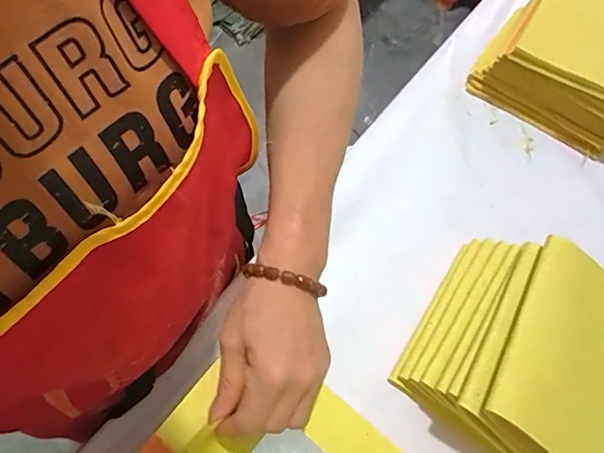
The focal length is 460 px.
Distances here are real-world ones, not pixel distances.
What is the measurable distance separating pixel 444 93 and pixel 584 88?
128mm

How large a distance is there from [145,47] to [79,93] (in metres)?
0.032

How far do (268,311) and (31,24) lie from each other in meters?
0.207

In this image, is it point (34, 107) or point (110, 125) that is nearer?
point (34, 107)

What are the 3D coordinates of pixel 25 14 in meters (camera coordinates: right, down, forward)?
(-0.086, -0.067, 0.131)

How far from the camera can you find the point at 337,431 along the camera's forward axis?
35.0 cm

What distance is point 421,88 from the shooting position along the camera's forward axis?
1.855 ft

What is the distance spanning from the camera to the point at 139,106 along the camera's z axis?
171 millimetres

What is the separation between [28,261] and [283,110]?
8.21 inches

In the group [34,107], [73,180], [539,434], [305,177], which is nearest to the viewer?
[34,107]

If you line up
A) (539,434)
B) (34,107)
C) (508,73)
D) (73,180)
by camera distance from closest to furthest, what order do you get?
1. (34,107)
2. (73,180)
3. (539,434)
4. (508,73)

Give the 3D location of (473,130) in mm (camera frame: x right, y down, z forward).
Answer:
(186, -108, 562)

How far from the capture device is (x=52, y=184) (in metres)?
0.157

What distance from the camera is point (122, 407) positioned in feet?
1.204

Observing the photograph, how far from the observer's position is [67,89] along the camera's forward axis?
0.149 metres

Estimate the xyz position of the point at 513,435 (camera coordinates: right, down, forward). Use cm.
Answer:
(14.9, 15.2, 36.5)

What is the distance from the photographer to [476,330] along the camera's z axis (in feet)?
1.382

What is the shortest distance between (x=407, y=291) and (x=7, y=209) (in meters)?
0.497

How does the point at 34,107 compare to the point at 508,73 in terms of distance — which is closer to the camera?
the point at 34,107

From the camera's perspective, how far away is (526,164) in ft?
1.840

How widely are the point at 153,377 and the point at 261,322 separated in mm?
137

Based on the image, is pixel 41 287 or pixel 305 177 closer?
pixel 41 287

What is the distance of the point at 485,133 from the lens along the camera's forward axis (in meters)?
0.563
